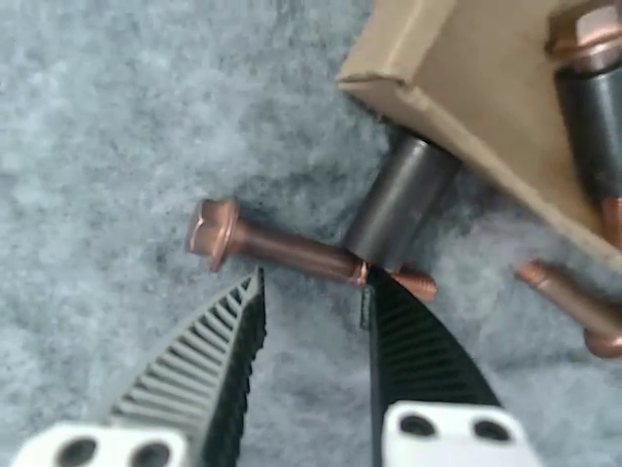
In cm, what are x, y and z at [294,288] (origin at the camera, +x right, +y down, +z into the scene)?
(-0.5, 1.5, 12.5)

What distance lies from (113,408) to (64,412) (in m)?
0.066

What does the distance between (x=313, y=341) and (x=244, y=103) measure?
71 mm

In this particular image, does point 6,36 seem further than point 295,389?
No

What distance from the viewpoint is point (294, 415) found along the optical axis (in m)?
0.140

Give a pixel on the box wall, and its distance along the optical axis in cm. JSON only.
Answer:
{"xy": [457, 97], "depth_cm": 11.2}

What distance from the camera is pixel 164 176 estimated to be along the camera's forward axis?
11.2 cm

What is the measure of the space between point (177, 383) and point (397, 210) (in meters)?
0.064

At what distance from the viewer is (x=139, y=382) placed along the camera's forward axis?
0.088 meters

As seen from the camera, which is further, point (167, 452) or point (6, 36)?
point (6, 36)

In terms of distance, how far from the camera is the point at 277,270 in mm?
123

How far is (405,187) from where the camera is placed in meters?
0.108

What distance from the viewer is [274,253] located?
0.114 m

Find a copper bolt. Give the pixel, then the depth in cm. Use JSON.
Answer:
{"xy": [274, 249], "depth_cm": 11.4}

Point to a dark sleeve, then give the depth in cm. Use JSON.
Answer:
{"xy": [403, 199], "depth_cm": 10.9}

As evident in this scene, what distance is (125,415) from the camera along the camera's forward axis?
0.081 meters

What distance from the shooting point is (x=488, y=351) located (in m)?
0.139

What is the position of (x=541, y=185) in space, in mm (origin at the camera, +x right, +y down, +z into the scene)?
(63, -14, 120)

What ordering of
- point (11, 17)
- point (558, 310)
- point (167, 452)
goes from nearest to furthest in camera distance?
point (167, 452) → point (11, 17) → point (558, 310)

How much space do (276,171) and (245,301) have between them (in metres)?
0.034
